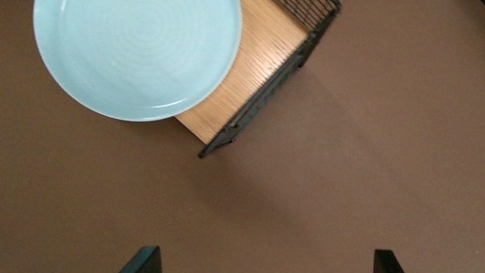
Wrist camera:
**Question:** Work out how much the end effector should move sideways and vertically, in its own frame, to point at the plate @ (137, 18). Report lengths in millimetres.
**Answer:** Shift 137 millimeters left and 141 millimeters up.

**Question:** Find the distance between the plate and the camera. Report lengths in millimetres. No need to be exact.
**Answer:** The depth is 343 millimeters.

